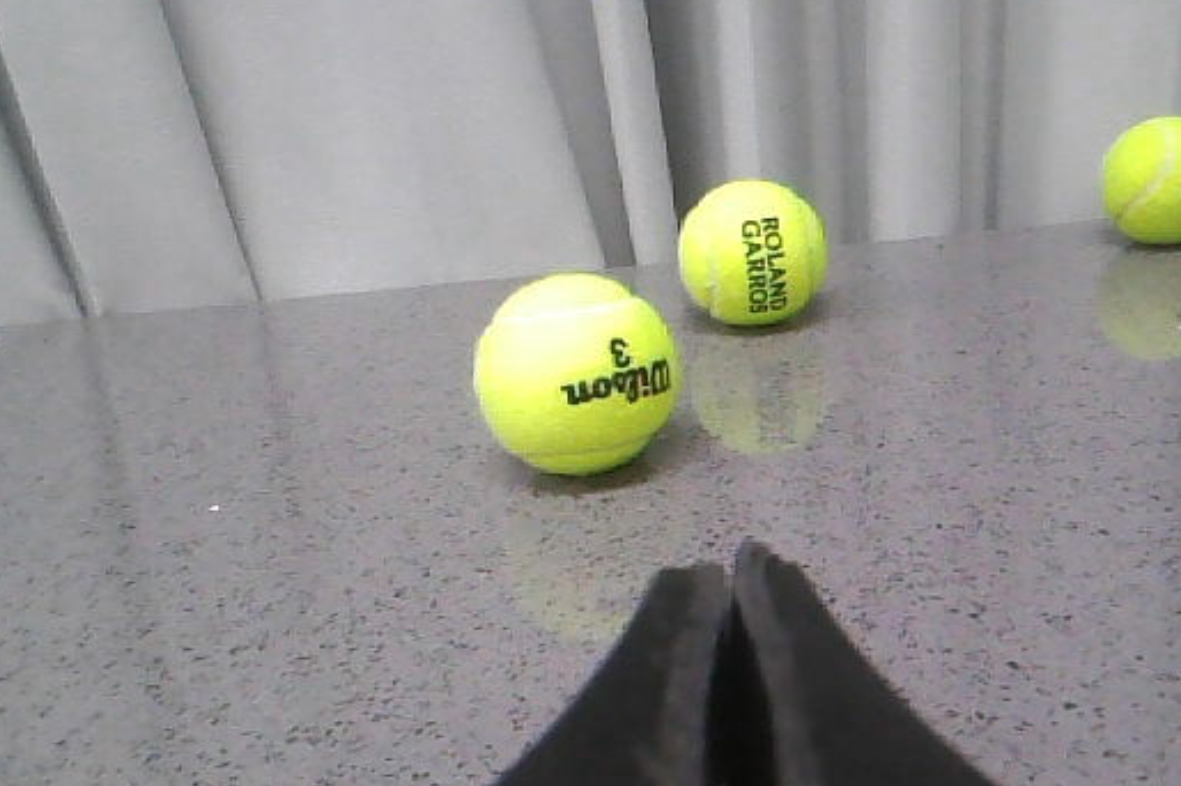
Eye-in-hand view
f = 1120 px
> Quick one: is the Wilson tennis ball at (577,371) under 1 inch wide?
nope
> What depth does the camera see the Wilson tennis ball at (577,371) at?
Approximately 13.9 inches.
